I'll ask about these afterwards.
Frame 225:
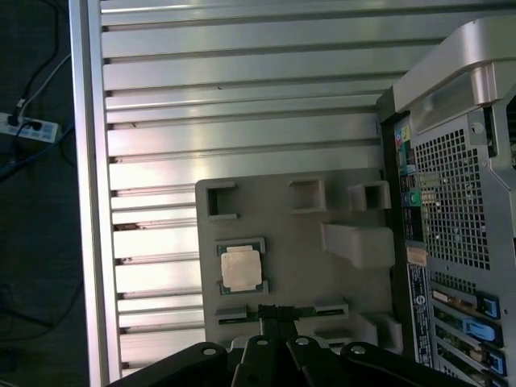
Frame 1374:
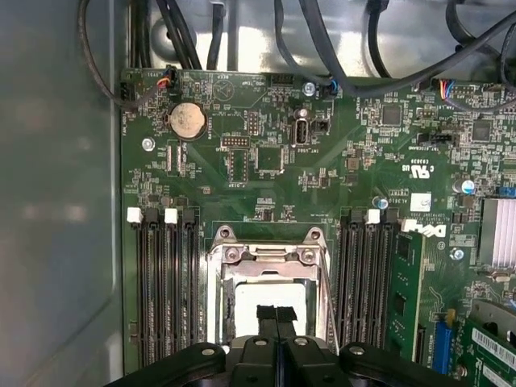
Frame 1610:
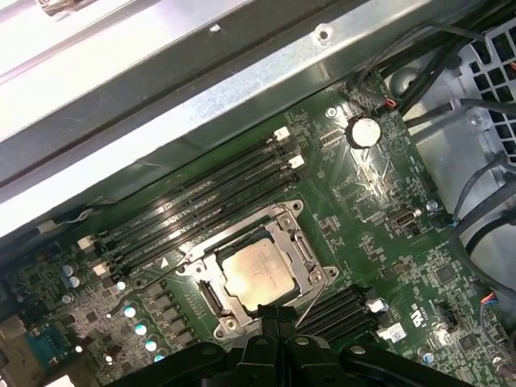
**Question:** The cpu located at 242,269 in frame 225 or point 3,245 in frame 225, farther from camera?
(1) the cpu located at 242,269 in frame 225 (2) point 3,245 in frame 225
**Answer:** 2

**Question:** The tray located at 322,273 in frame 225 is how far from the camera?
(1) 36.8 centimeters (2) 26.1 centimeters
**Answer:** 1

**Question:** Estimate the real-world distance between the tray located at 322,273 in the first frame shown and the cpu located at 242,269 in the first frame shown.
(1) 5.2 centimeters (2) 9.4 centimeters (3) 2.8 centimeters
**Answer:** 2

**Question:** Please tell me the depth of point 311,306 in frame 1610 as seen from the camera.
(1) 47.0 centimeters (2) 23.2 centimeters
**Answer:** 2

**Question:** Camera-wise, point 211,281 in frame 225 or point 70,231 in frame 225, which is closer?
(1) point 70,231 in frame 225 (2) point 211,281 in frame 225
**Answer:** 2

